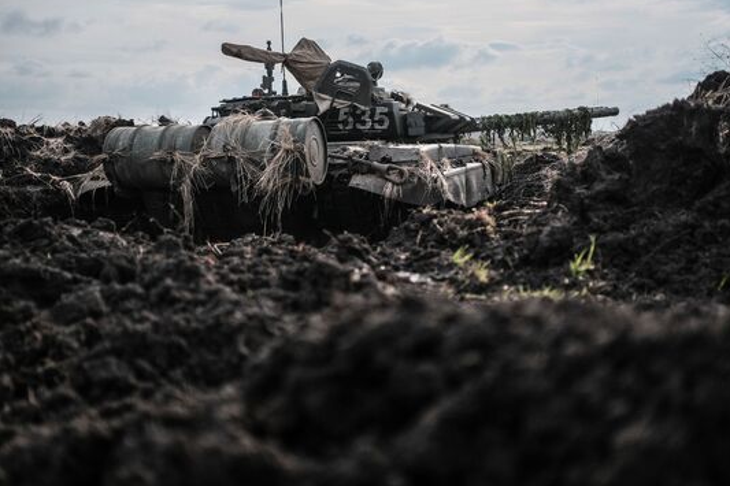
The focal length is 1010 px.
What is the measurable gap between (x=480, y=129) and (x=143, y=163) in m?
8.93

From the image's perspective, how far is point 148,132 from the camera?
10.7 metres

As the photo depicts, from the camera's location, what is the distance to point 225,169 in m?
10.1

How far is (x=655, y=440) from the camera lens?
6.78 ft

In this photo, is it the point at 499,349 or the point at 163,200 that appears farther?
the point at 163,200

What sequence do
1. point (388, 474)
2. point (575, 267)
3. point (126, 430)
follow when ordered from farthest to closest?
point (575, 267), point (126, 430), point (388, 474)

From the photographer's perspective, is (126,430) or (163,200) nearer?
(126,430)

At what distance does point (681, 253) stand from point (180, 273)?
3.81m

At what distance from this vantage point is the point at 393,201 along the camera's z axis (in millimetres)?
10184

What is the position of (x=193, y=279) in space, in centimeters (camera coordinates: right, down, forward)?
(-81, 18, 478)

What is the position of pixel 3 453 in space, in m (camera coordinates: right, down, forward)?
(-1.06, 0.62, 2.97)

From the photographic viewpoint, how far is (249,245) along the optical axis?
7.51 meters

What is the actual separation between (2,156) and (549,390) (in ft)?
40.1

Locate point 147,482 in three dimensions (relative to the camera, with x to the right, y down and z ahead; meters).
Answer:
(-0.50, 0.55, 2.31)

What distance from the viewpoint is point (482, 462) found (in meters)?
2.14

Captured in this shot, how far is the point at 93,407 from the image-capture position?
3530 mm

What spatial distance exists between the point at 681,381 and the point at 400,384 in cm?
63

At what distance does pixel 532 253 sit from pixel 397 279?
4.48 ft

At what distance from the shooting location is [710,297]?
6.33 meters

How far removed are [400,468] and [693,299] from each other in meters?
4.51

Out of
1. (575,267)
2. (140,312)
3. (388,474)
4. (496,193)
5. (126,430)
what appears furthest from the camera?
(496,193)

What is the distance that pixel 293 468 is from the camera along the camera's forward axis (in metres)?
2.19
